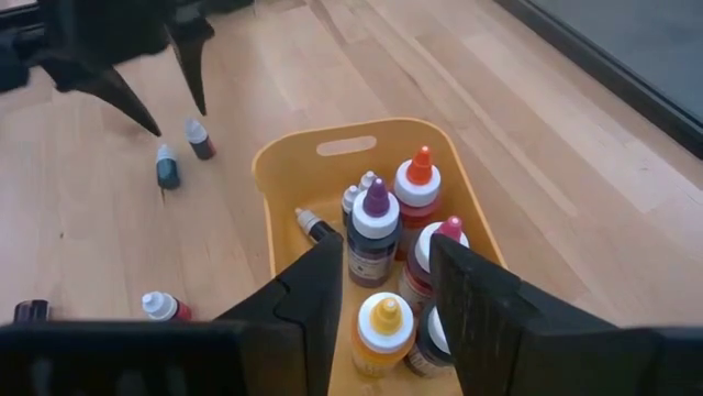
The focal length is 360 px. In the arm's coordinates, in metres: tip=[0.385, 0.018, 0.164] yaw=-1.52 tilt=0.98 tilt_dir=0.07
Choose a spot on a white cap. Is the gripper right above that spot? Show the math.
White cap: pixel (385, 344)
Where the gripper would land: (380, 329)
Offset right in the picture ~ 0.002 m
Offset up in the picture ~ -0.006 m
Picture right, in the arm's axes = (cos(yaw), sin(yaw)) = (cos(-1.52), sin(-1.52)) = (0.051, -0.999)
Picture up, in the arm's axes = (-sin(yaw), cos(yaw)) = (0.999, 0.051)
Move = offset right * picture right + offset up * picture up = 0.002 * (0.051, -0.999) + (-0.006) * (0.999, 0.051) = (-0.006, -0.002) m
Target = tip + move = (0.385, 0.018) + (-0.006, -0.002) = (0.379, 0.016) m
Distance to move = sqrt((-0.006)**2 + (-0.002)**2) = 0.006 m
Lined up (within 0.02 m)? 0.006 < 0.02, so yes
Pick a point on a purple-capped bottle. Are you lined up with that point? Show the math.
Purple-capped bottle: pixel (375, 220)
Where the gripper would land: (380, 329)
Offset right in the picture ~ 0.000 m
Offset up in the picture ~ 0.059 m
Picture right, in the arm's axes = (cos(yaw), sin(yaw)) = (cos(-1.52), sin(-1.52)) = (0.051, -0.999)
Picture up, in the arm's axes = (-sin(yaw), cos(yaw)) = (0.999, 0.051)
Move = offset right * picture right + offset up * picture up = 0.000 * (0.051, -0.999) + 0.059 * (0.999, 0.051) = (0.059, 0.003) m
Target = tip + move = (0.385, 0.018) + (0.059, 0.003) = (0.444, 0.021) m
Distance to move = sqrt(0.059**2 + 0.003**2) = 0.059 m
Lined up (within 0.02 m)? 0.059 >= 0.02, so no
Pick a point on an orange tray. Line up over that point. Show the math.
Orange tray: pixel (315, 161)
Where the gripper would land: (380, 329)
Offset right in the picture ~ -0.043 m
Offset up in the picture ~ 0.137 m
Picture right, in the arm's axes = (cos(yaw), sin(yaw)) = (cos(-1.52), sin(-1.52)) = (0.051, -0.999)
Picture up, in the arm's axes = (-sin(yaw), cos(yaw)) = (0.999, 0.051)
Move = offset right * picture right + offset up * picture up = -0.043 * (0.051, -0.999) + 0.137 * (0.999, 0.051) = (0.135, 0.050) m
Target = tip + move = (0.385, 0.018) + (0.135, 0.050) = (0.520, 0.068) m
Distance to move = sqrt(0.135**2 + 0.050**2) = 0.144 m
Lined up before moving (within 0.02 m)? 0.144 >= 0.02, so no
